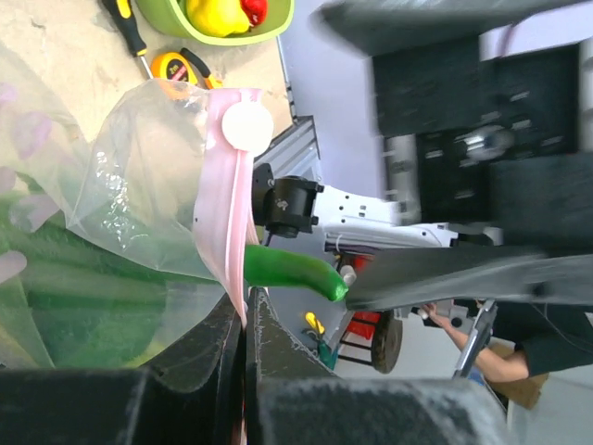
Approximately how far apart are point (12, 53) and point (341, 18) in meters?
0.373

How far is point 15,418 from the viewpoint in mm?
29

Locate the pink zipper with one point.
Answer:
[227,209]

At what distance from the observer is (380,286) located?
0.432ft

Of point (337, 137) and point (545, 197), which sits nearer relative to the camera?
point (545, 197)

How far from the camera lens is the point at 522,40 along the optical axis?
2.036 feet

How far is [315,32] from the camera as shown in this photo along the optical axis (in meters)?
0.759

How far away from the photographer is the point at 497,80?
0.178 meters

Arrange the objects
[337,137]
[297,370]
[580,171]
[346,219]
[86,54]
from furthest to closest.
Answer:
[337,137]
[346,219]
[86,54]
[580,171]
[297,370]

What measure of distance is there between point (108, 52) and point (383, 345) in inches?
73.00

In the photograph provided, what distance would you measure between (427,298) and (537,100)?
109 mm

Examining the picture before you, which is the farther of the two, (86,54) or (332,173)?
(332,173)

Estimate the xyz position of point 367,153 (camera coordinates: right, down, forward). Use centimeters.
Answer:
(14.5, -14.4, 84.5)

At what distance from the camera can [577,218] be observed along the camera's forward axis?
16.8 cm

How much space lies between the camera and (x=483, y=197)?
192mm

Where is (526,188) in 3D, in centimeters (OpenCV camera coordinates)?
(9.7, -1.4, 17.5)

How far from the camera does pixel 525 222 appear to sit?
0.175 m
